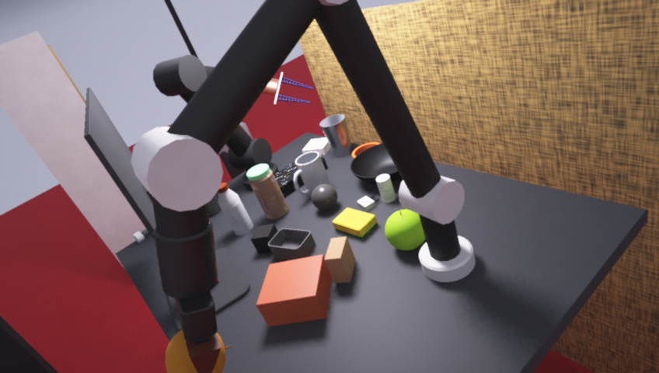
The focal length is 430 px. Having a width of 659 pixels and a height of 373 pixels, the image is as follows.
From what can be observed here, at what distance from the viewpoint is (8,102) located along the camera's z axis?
1953 mm

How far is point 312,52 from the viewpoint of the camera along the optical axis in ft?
4.856

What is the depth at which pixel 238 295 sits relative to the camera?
2.994 feet

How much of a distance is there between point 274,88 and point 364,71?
1.073m

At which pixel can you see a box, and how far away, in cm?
(317, 146), 138.9 cm

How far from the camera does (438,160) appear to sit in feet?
4.230

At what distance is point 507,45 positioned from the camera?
0.913 meters

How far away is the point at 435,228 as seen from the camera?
28.65 inches

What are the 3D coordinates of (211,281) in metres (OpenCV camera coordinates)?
(-0.136, 0.110, 0.498)

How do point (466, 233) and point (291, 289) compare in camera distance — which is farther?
point (466, 233)

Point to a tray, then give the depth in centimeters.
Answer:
[291,242], 102.6 centimeters

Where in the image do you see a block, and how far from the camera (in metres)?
(263,238), 1.003 metres

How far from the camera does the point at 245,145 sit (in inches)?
49.50

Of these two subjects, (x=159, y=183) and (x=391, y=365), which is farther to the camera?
(x=391, y=365)

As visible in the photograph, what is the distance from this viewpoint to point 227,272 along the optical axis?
99.7cm

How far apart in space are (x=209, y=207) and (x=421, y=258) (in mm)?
702

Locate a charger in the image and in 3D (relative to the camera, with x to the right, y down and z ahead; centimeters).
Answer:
[367,202], at (9.3, 3.9, 104.0)

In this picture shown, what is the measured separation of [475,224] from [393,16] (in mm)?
586

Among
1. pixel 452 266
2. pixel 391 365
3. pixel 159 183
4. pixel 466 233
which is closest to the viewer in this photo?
pixel 159 183

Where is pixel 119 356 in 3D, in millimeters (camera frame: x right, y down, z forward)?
(-996, 805, 2037)

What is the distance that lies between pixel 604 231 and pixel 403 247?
348 mm
